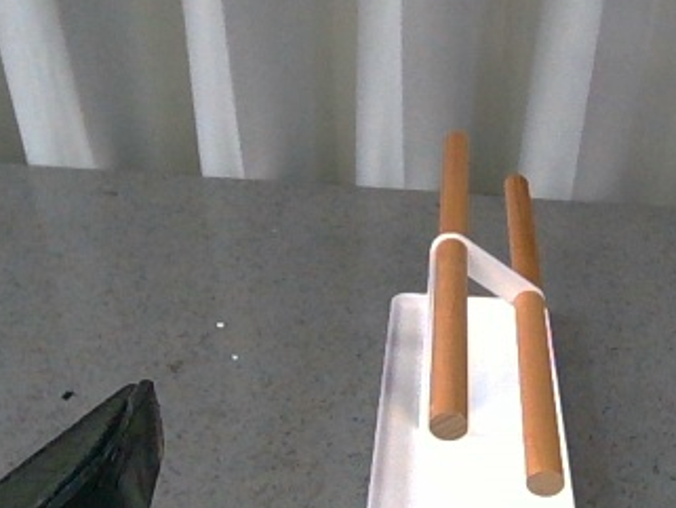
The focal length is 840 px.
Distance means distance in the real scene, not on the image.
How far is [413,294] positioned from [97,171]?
1.093 ft

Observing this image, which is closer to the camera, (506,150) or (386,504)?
(386,504)

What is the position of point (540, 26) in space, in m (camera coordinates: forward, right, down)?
(0.654, 0.161, -0.181)

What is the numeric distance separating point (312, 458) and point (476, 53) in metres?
0.369

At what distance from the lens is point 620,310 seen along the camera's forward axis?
22.86 inches

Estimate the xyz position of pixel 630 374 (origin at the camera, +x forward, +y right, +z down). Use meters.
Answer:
(0.522, 0.187, 0.077)

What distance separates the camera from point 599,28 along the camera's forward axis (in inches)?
24.57

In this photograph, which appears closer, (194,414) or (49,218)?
(194,414)

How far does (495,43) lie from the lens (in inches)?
26.58

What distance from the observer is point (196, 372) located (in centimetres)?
53.2

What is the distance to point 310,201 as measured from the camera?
2.362ft

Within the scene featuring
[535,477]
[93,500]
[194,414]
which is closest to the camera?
[93,500]

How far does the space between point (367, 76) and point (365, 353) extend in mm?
256

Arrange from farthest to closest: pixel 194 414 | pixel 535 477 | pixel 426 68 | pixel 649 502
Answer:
pixel 426 68
pixel 194 414
pixel 649 502
pixel 535 477

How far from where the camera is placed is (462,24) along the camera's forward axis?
655 millimetres

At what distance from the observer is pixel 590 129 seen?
0.680 metres

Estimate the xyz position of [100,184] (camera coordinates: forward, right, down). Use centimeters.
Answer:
(74.8, -20.4, -6.0)

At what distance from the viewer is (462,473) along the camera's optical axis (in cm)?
45.0

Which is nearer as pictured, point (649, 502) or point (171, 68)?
point (649, 502)

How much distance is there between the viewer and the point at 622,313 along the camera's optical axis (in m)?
0.578

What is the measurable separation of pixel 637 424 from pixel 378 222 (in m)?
0.280

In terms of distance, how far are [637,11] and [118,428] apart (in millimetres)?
626

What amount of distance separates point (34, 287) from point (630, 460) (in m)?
0.417
